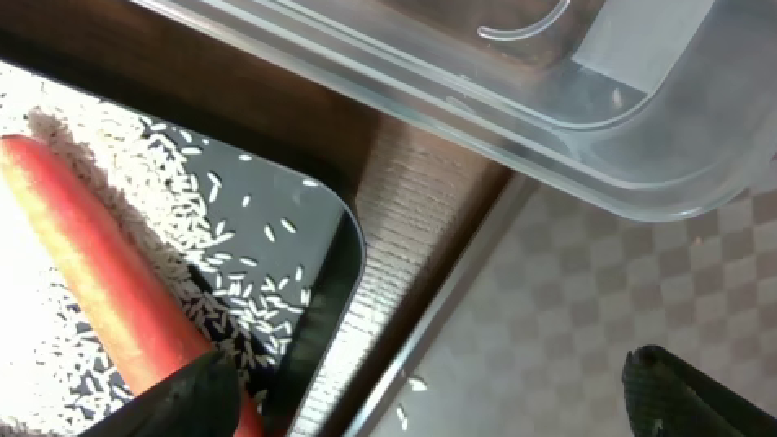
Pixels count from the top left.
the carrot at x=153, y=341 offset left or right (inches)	3.8 to the left
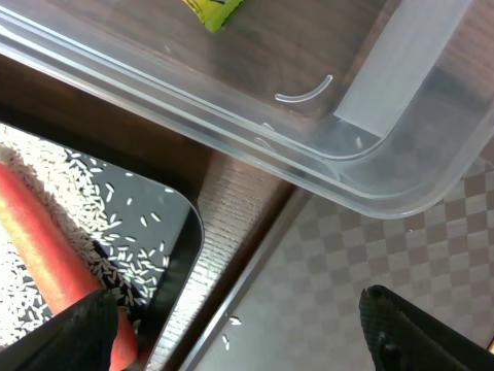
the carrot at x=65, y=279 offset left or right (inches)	3.8 to the left
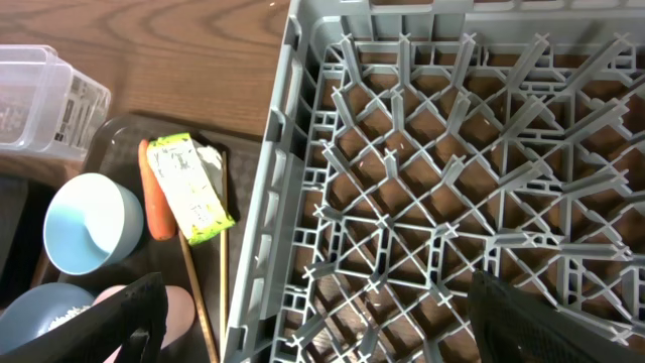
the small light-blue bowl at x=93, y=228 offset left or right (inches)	11.3 to the left
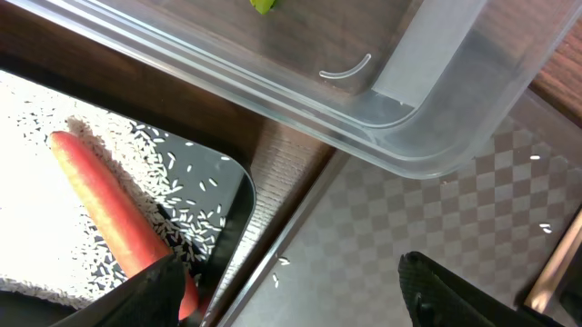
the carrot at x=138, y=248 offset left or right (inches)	3.7 to the left
